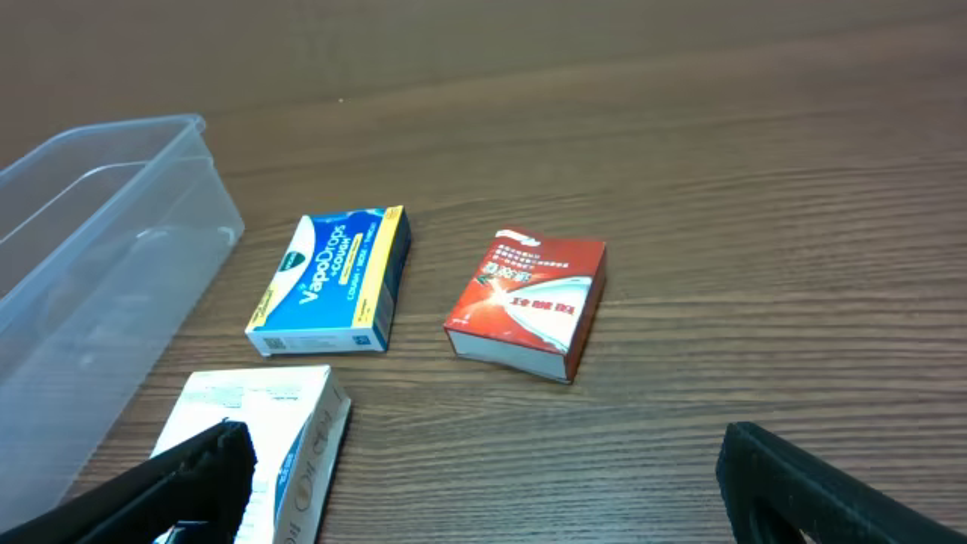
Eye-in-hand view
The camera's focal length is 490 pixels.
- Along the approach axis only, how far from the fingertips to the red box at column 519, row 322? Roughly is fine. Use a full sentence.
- Ignoring sideways offset, the red box is ahead of the fingertips along the gripper's axis by 0.16 m.
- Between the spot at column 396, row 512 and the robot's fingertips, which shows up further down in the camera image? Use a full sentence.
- The spot at column 396, row 512 is further down in the camera image.
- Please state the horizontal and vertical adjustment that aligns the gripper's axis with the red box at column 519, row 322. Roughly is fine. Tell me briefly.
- It's 0.02 m right and 0.06 m down.
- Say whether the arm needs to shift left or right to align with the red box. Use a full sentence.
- The lateral correction needed for the red box is to the right.
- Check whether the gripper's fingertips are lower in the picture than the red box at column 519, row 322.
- Yes.
